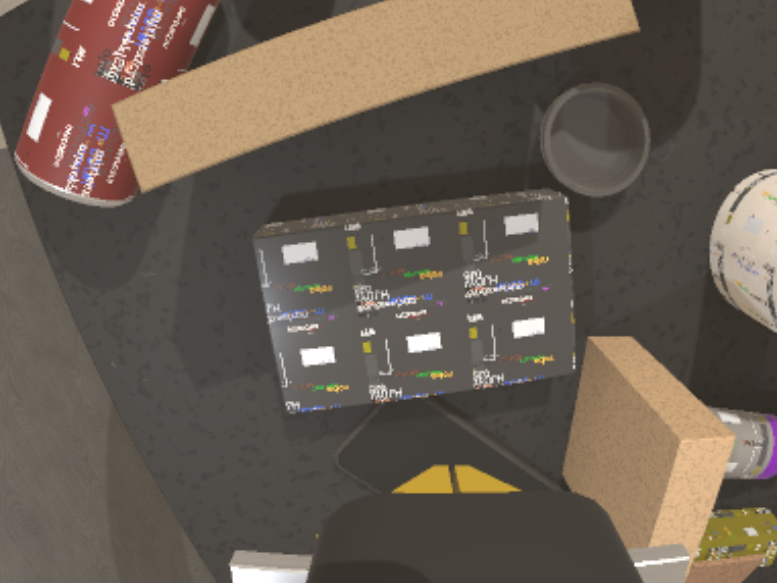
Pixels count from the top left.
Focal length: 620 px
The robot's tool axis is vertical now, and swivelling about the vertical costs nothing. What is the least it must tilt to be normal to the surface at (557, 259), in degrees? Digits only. 0
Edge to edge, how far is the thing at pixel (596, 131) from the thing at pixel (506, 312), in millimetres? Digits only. 5
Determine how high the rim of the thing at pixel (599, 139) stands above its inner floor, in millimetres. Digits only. 20
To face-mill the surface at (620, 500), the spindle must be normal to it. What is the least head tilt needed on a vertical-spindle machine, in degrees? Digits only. 90
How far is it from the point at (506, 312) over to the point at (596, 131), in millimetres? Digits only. 108
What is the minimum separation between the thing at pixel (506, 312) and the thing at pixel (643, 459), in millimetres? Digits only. 17
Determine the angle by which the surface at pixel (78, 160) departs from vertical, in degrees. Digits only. 68
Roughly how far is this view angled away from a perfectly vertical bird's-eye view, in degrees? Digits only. 17
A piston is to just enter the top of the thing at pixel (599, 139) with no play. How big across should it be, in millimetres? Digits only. 51
